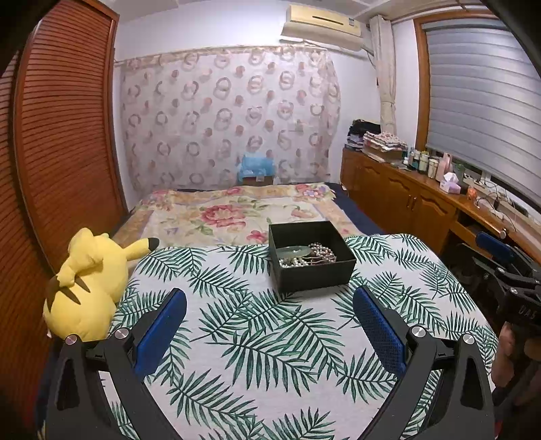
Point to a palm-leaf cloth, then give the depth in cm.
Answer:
[271, 338], 25.8 cm

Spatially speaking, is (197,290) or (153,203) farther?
(153,203)

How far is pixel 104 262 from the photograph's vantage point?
19.44 inches

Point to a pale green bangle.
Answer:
(293, 251)

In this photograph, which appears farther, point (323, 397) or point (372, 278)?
point (372, 278)

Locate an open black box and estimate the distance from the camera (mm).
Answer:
(314,269), 309 mm

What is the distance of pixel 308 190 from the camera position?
4.965ft

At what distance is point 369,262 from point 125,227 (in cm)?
112.3

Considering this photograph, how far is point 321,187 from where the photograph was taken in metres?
1.532

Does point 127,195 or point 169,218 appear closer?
point 169,218

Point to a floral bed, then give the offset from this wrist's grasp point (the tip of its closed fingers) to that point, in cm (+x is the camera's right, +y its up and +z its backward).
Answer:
[237,213], offset (-19.2, 13.1, -106.2)

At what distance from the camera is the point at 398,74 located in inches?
55.10

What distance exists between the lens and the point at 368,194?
182.9 cm

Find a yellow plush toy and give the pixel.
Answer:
(86, 284)

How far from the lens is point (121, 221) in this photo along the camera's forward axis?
1.035 metres

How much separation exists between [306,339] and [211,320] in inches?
5.50

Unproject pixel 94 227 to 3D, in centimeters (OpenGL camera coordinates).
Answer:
(-91.3, 1.5, -79.1)

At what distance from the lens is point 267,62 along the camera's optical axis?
157.3 centimetres

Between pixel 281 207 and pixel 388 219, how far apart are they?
38.57 inches

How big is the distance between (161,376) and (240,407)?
10.9 centimetres

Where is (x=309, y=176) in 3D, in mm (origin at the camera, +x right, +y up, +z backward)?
(436, 599, -2223)

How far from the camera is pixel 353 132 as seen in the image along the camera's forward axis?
6.485 ft
